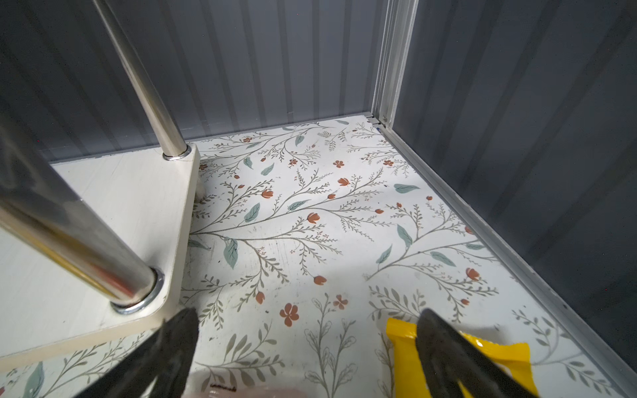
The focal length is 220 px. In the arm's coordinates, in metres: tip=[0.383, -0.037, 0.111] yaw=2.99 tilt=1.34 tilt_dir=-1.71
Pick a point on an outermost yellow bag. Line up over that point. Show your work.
Outermost yellow bag: at (512, 357)
Spot straight below the gripper: (308, 384)
Error right in the image ≈ 0.137 m
Error up in the image ≈ 0.007 m
Image right, in the arm's axes = (cos(yaw), sin(yaw)) = (cos(2.99), sin(2.99)) = (-0.989, 0.151)
Image up, in the arm's axes = (-sin(yaw), cos(yaw)) = (-0.151, -0.989)
Move = error right * image right + error up * image up = 0.137 * (-0.989, 0.151) + 0.007 * (-0.151, -0.989) = (-0.137, 0.014) m
Target = tip + move = (0.383, -0.037) + (-0.137, 0.014) = (0.246, -0.023) m
Length of the move = sqrt((-0.137)^2 + 0.014^2) = 0.138 m
Lined up already (within 0.02 m)? 0.138 >= 0.02, so no
